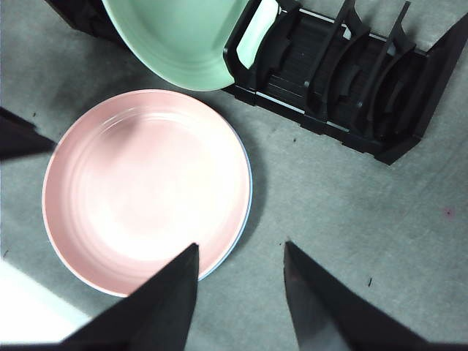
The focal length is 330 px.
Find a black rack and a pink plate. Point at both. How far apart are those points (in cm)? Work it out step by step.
Black rack: pixel (374, 72), depth ≈ 26.8 cm
Pink plate: pixel (148, 177), depth ≈ 35.2 cm
Offset across the image ≈ 22.3 cm
Depth offset = 35.2 − 26.8 = 8.4 cm
Distance = √(offset across the image² + depth offset²) = √(22.3² + 8.4²) = 23.8 cm
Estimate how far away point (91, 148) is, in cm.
35.6
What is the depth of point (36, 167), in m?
0.375
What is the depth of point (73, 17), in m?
0.381
